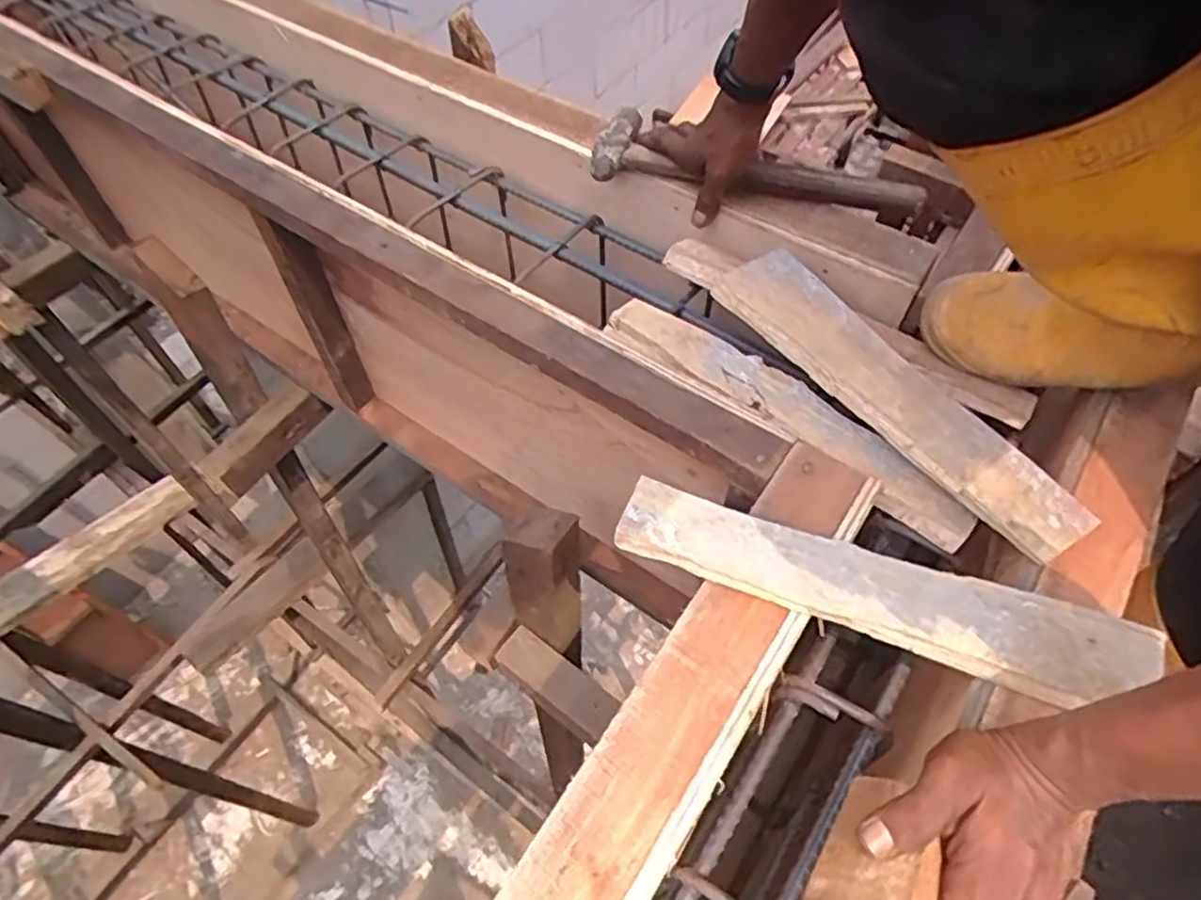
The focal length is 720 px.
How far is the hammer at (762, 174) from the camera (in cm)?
70.5
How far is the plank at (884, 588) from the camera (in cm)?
48.0
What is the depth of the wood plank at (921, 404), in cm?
58.2
